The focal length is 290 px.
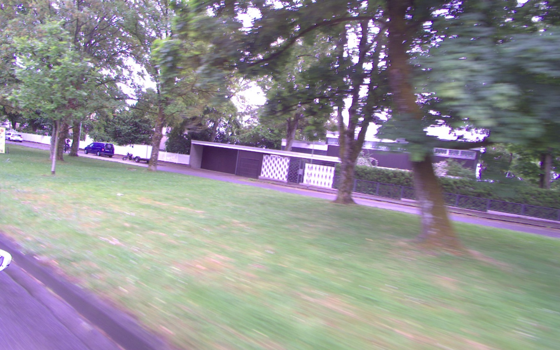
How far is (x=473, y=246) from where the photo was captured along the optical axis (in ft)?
22.5

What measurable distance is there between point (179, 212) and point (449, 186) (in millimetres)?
22833

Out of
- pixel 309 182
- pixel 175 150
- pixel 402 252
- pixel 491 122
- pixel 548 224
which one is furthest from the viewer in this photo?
pixel 175 150

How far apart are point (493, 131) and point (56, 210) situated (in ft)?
28.5

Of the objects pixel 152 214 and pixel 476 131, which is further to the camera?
pixel 152 214

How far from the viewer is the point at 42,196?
7.74m

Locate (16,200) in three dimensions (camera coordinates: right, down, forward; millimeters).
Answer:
(-6215, 391, 6745)

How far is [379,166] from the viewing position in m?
31.7

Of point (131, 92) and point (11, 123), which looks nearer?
point (131, 92)

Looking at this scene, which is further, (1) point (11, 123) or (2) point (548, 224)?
(1) point (11, 123)

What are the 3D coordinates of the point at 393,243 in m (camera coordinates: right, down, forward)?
(2.44, 1.28, 6.26)

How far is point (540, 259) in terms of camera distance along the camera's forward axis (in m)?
6.68

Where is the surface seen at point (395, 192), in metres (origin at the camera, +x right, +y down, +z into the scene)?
(10.10, 0.81, 25.43)

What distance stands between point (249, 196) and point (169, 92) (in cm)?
679

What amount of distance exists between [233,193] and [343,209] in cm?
520

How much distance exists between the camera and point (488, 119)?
13.1 ft

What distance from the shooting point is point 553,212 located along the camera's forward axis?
20611 millimetres

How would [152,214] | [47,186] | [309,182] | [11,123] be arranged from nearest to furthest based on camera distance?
1. [152,214]
2. [47,186]
3. [309,182]
4. [11,123]

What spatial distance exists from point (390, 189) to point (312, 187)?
23.9 ft

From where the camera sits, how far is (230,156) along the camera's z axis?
36.2 m

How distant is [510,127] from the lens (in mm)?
4613

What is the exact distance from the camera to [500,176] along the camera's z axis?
5827mm

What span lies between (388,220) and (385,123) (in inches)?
232
